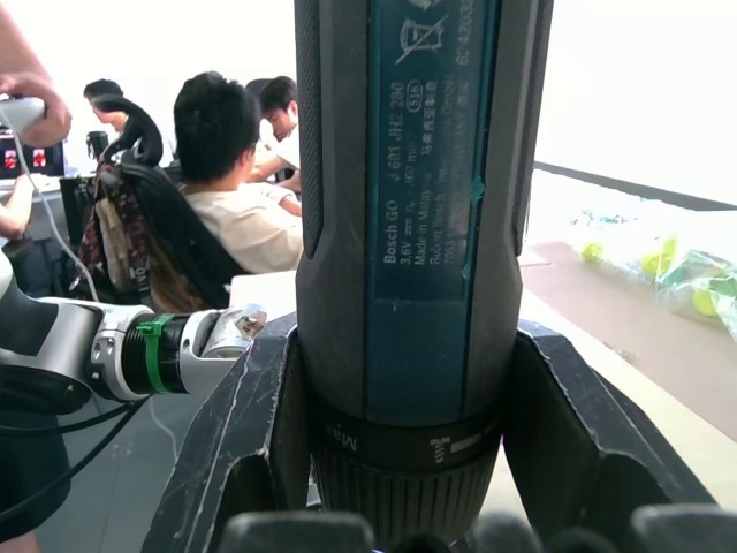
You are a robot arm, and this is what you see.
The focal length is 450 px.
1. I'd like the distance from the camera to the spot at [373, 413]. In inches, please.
2.7 inches.
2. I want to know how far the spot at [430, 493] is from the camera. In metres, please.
0.076 metres.
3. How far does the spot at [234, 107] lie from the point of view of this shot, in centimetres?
98.4 centimetres.
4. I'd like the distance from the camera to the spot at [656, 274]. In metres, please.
0.561 metres.
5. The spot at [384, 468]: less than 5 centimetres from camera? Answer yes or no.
No.
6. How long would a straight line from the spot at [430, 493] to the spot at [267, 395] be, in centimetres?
3.4 centimetres.
